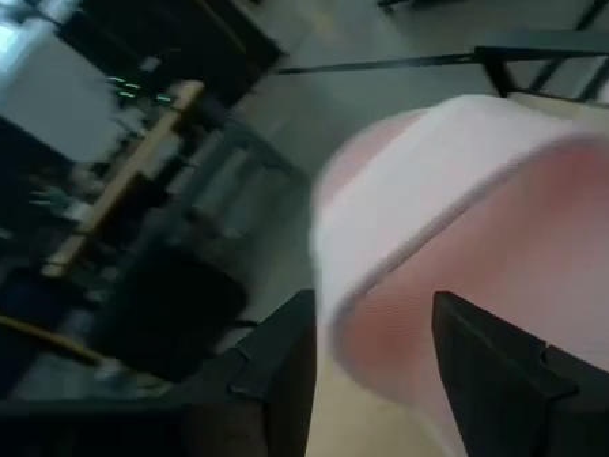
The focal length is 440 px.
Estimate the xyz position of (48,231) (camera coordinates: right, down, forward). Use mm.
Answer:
(-1465, 21, 2624)

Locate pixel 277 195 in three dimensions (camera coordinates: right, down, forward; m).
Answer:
(-0.161, -0.209, 2.808)

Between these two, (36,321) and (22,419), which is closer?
(22,419)

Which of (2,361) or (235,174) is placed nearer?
(235,174)

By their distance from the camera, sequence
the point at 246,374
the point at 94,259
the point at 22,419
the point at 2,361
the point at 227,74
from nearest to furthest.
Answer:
the point at 22,419
the point at 246,374
the point at 94,259
the point at 2,361
the point at 227,74

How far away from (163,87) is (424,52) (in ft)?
5.060

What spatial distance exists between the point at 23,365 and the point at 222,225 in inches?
77.83

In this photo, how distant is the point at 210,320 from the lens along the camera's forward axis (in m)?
2.251

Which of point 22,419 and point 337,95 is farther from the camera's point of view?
point 337,95

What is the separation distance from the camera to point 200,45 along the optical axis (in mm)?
3852

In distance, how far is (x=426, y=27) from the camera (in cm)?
271.0

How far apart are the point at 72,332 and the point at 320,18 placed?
11.768 feet

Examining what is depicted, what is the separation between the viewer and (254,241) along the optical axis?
8.743 ft

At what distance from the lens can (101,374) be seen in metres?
2.815

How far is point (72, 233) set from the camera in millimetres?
2459

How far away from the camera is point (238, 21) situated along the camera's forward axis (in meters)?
3.974

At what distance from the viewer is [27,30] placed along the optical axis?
338.0cm

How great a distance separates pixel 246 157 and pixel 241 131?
418 millimetres

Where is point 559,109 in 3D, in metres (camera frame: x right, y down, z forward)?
(0.224, -0.105, 0.371)

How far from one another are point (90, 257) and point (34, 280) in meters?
0.497

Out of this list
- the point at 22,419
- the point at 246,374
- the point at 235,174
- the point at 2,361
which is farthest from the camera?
the point at 2,361

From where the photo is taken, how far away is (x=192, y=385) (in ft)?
0.207

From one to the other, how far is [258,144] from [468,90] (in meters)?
1.192
